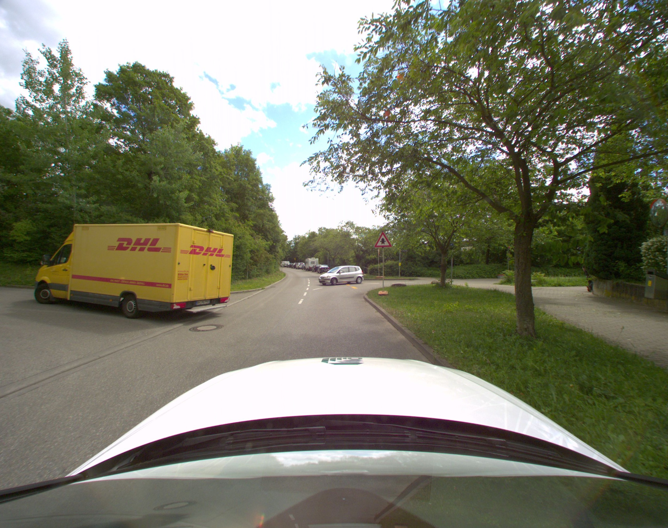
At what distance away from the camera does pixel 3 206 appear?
12.8 m

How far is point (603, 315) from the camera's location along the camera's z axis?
6.67 m

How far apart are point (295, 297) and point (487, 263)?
2474 centimetres

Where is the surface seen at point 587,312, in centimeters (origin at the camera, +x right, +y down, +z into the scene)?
(712, 141, 715)

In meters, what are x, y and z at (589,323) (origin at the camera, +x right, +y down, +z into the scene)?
(5.89, 1.41, 5.88)

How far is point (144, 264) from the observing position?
696 centimetres

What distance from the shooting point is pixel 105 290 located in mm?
7481

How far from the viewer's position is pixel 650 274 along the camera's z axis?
7.43m

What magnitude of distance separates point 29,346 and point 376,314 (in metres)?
7.48

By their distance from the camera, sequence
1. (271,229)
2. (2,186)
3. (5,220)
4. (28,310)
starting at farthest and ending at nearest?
(271,229)
(5,220)
(2,186)
(28,310)

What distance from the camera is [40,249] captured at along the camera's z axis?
12.6 meters

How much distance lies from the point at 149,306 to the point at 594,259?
1671cm

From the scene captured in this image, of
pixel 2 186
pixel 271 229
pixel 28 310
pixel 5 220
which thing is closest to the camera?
pixel 28 310

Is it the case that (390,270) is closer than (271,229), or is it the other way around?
(271,229)

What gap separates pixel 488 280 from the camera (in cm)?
2124

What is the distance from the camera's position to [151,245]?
6892 millimetres

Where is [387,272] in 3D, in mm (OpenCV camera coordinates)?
(5753, 1218, 29567)

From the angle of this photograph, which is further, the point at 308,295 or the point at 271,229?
the point at 271,229

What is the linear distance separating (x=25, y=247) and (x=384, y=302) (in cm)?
1768

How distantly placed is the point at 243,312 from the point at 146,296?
2.72 m

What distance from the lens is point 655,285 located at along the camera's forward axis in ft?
23.8

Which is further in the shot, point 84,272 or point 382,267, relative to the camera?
point 382,267

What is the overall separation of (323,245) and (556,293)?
81.1ft
